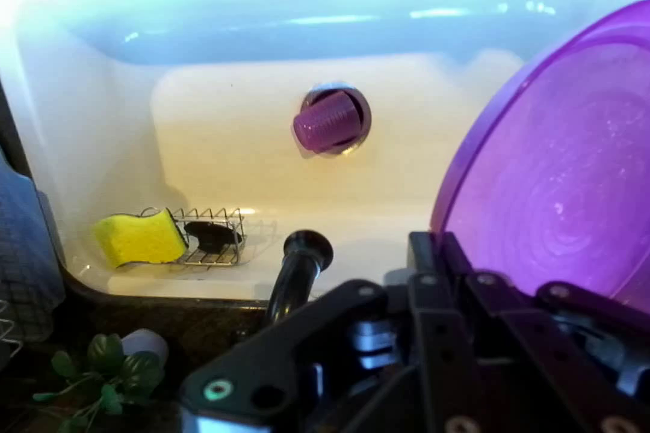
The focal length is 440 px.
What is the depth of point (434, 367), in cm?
8.5
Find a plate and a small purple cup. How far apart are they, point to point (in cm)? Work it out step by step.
Plate: at (582, 163), depth ≈ 19.7 cm
Small purple cup: at (327, 122), depth ≈ 66.9 cm
Offset across the image ≈ 18.4 cm
Depth offset = 66.9 - 19.7 = 47.2 cm
Total distance = √(offset across the image² + depth offset²) = √(18.4² + 47.2²) = 50.7 cm
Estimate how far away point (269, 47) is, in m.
0.662
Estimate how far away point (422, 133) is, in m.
0.682
